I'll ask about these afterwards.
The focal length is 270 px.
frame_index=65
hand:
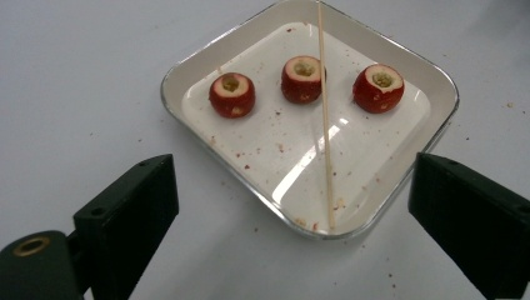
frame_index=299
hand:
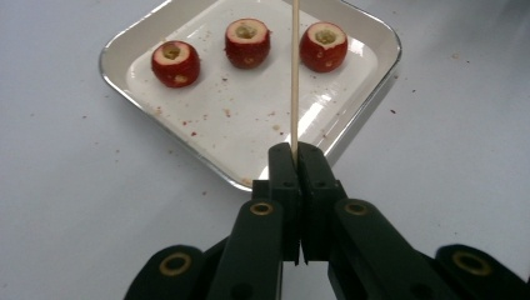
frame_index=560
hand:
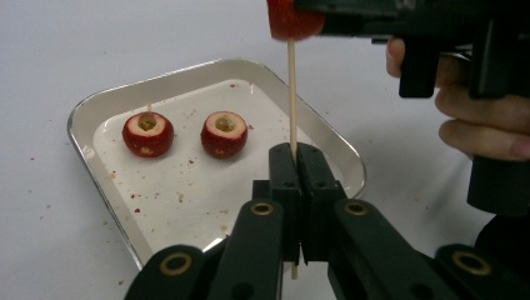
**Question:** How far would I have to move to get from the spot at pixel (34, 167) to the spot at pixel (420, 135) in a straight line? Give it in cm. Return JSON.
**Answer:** {"answer_cm": 29.6}

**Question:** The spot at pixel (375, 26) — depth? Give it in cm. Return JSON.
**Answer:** {"answer_cm": 12.9}

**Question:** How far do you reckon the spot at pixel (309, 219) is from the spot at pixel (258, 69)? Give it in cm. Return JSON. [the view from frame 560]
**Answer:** {"answer_cm": 18.2}

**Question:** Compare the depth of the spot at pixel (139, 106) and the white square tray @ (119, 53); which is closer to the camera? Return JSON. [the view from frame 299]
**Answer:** {"answer": "spot at pixel (139, 106)"}

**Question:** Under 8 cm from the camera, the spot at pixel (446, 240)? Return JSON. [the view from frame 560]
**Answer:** {"answer": false}

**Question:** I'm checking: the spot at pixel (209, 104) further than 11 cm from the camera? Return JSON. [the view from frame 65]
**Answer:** {"answer": true}

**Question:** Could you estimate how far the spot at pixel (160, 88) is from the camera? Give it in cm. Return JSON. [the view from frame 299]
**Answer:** {"answer_cm": 17.4}

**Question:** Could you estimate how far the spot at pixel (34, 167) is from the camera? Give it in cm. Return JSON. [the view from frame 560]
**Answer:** {"answer_cm": 15.4}

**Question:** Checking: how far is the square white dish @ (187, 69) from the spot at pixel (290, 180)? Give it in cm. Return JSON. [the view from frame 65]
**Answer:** {"answer_cm": 10.2}

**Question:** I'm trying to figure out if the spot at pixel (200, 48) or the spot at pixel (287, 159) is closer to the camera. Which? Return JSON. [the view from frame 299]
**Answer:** {"answer": "spot at pixel (287, 159)"}

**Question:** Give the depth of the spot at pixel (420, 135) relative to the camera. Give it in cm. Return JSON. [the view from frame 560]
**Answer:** {"answer_cm": 25.4}

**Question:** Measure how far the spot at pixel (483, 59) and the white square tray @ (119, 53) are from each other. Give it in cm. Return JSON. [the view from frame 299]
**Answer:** {"answer_cm": 25.2}

